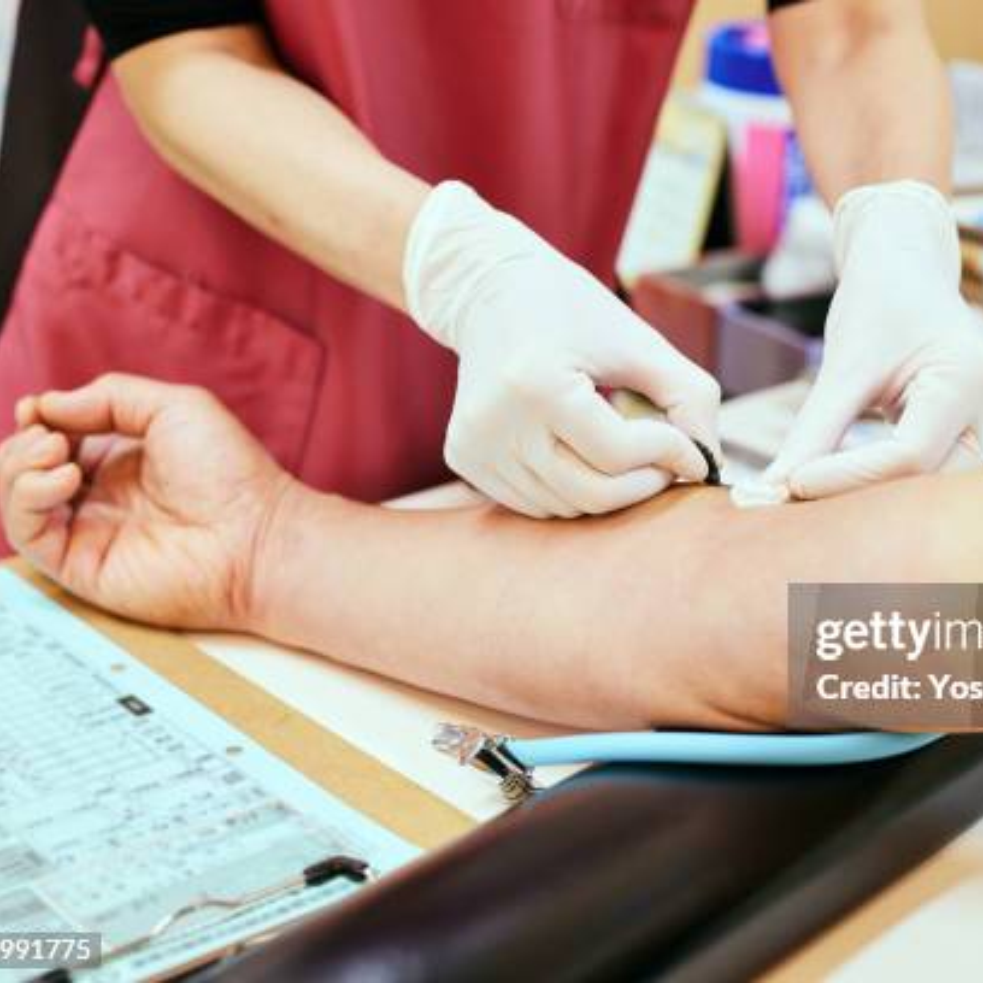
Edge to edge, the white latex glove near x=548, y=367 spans 0.090 meters.
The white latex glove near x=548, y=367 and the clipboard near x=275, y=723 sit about 0.172 meters from each other.
